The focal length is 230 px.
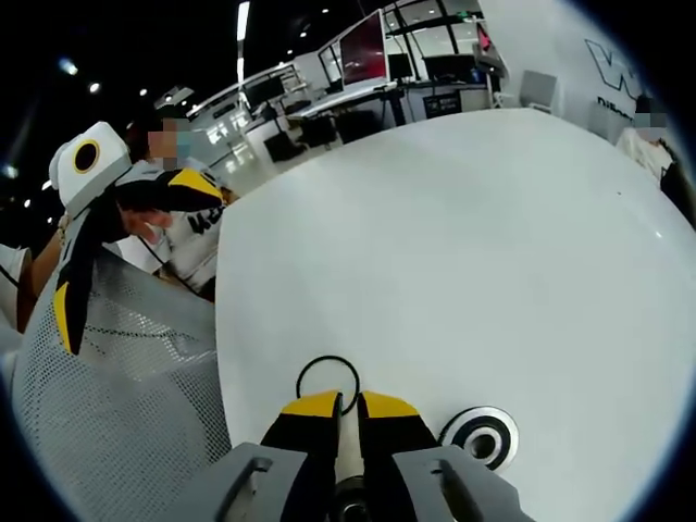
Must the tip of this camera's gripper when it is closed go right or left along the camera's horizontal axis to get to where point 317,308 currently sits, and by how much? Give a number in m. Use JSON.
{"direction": "left", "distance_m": 0.031}

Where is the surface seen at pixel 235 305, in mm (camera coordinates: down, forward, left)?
(29, 211, 116)

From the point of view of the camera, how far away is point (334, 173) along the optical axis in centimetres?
35.4

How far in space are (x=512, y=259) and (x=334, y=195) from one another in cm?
23.3

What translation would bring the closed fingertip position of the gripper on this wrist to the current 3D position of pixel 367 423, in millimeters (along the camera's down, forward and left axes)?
(-4, -49, -2)

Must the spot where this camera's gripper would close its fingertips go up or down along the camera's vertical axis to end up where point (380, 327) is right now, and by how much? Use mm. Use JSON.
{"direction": "up", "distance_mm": 26}

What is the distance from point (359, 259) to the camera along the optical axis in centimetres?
20.4

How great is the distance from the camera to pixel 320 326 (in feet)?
0.553

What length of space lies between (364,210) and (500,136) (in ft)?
1.237

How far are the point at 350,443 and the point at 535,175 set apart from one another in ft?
1.222

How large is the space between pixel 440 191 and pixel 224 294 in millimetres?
273

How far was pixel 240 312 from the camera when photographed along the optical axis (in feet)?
0.662

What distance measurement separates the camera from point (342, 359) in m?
0.145

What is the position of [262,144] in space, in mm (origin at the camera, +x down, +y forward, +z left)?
(-2075, 2996, 1378)

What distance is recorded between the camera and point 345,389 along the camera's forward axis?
13.2 centimetres

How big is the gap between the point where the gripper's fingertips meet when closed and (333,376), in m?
0.021

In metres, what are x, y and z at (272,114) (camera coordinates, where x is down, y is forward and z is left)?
(-2.526, 2.799, 1.219)

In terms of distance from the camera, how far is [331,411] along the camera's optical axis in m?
0.085

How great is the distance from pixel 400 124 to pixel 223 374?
796 mm

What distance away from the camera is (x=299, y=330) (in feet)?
0.560

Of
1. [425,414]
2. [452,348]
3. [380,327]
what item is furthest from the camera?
[380,327]

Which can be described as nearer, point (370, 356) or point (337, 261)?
point (370, 356)

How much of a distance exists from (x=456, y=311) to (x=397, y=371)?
0.057 m

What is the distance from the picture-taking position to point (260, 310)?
0.643ft

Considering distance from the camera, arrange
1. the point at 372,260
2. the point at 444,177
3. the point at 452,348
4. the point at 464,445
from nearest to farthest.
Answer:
the point at 464,445, the point at 452,348, the point at 372,260, the point at 444,177

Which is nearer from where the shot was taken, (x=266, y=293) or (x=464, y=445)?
(x=464, y=445)
